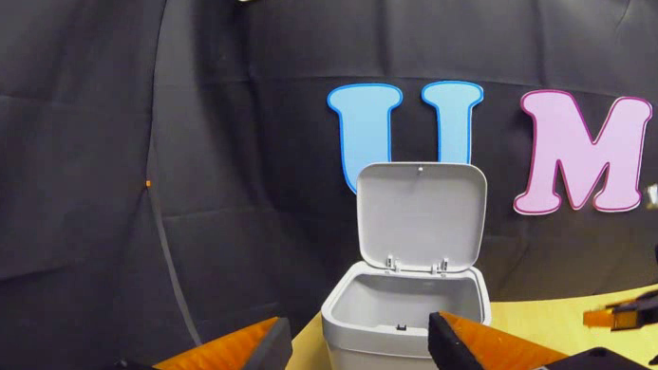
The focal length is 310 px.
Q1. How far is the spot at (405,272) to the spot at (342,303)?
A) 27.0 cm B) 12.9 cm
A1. B

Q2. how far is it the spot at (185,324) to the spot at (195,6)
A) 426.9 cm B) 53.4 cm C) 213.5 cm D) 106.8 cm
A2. D

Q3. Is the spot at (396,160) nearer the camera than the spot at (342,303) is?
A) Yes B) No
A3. B

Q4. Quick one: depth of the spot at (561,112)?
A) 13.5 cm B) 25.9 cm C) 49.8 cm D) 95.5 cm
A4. C

